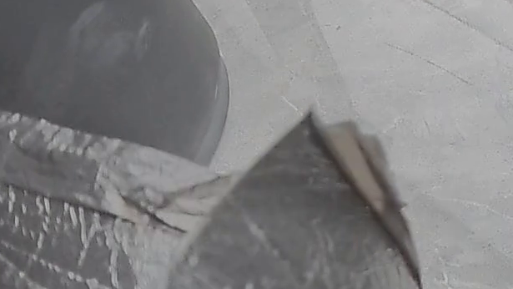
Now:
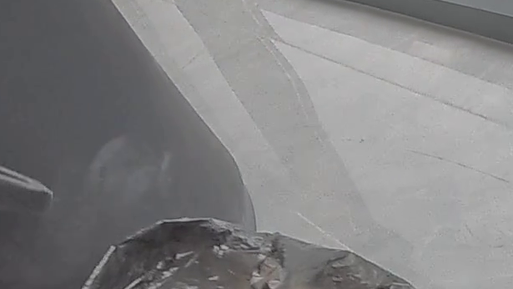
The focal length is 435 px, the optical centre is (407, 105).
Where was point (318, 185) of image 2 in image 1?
[292, 65]
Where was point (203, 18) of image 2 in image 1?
out of view
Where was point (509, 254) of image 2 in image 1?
[459, 152]
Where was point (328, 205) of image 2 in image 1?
[298, 86]
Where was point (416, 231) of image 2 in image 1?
[377, 119]
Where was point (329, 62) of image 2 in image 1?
out of view
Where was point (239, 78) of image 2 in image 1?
out of view
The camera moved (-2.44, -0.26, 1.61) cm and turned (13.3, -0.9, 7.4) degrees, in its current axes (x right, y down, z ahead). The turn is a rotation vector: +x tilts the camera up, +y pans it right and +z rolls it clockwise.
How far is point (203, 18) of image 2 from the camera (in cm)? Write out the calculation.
Match in image 1: out of view, so can't triangulate
Estimated depth ≈ 83.3 cm
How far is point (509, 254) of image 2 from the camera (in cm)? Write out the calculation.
Match in image 1: (459, 152)
Lens distortion: too large to triangulate
Estimated depth ≈ 38.3 cm
